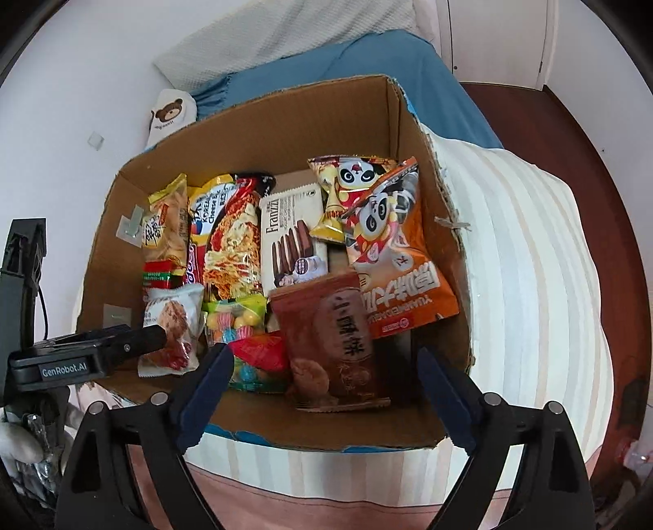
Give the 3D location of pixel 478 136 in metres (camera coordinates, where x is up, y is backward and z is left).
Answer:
(0.475, -0.647, -0.514)

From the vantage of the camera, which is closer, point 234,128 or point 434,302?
point 434,302

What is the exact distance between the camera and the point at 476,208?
0.733ft

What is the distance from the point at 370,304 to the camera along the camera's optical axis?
16.6 cm

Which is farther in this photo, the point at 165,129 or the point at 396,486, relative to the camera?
the point at 165,129

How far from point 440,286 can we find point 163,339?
220mm

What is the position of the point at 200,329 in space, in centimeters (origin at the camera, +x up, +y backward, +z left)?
(-5.4, -22.5, 12.8)

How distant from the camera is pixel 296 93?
0.592ft

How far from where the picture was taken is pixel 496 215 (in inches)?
8.54

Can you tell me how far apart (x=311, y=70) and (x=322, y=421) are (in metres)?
1.401

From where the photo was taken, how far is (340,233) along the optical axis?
0.213 meters

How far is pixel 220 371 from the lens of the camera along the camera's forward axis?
94 millimetres

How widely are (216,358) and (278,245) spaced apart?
154mm

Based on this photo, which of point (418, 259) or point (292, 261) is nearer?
point (418, 259)

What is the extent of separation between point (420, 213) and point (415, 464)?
23.3 cm

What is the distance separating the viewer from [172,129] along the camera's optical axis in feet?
3.217

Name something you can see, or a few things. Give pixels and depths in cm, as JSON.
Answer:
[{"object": "striped bedcover", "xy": [531, 265], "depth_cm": 20.0}, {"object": "open cardboard box", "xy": [310, 122], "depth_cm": 21.5}, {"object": "Franzzi wafer box", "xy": [292, 228], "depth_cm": 23.4}, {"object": "orange panda bag", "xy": [396, 261], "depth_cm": 15.2}, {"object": "blue blanket", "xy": [367, 61], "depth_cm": 88.5}, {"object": "brown cake packet", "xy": [331, 338], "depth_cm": 16.5}]

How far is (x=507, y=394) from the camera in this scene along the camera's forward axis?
0.583 feet
